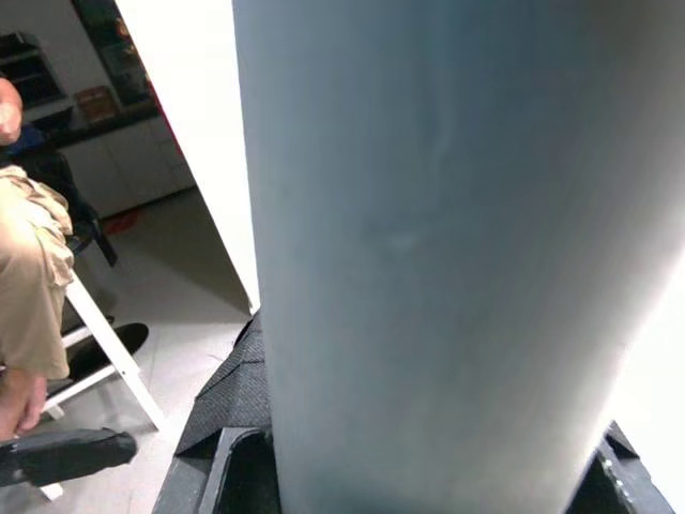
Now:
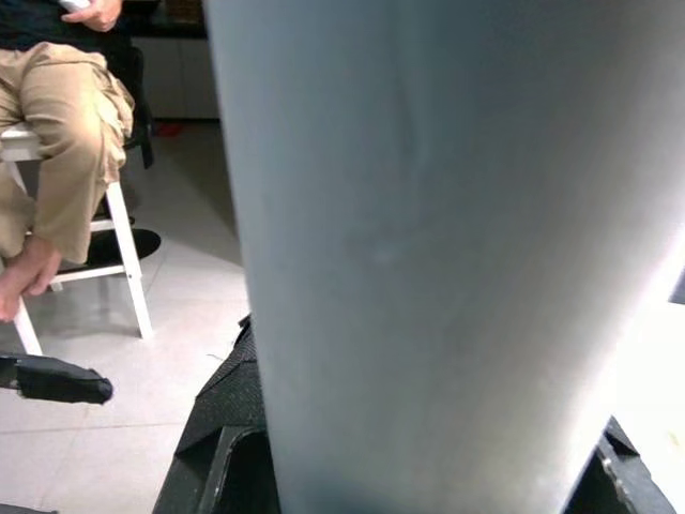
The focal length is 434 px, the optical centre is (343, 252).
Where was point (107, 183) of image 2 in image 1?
[63, 286]
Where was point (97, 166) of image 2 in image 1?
[45, 272]
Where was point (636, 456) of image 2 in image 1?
on the gripper
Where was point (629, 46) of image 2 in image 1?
out of view
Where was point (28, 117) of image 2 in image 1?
out of view
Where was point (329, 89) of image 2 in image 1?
out of view
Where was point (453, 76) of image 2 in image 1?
out of view
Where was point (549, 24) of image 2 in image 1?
out of view
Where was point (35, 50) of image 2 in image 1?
out of view
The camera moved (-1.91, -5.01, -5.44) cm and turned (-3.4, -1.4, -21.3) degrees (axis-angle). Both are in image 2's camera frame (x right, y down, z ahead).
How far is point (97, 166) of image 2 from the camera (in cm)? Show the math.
Same point in image 1: (45, 272)
Lens distortion: small
With the camera's turn undone = (45, 272) rotated by (3.4, 1.4, 21.3) degrees = (76, 140)
Parallax in y = 140 - 166 = -26 px
Pixels from centre = 140 - 252 = -112 px
Depth = (focal length · move down - pixels from centre · move ahead) / parallax = (434 · (-5.01) - (-112) · (-5.44)) / (-26) = (-2174.34 - 609.28) / (-26) = -2783.62 / (-26) = 107.1 cm
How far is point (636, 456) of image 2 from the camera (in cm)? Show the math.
Same point in image 1: it moves with the camera, so can't triangulate
Depth ≈ 7.9 cm
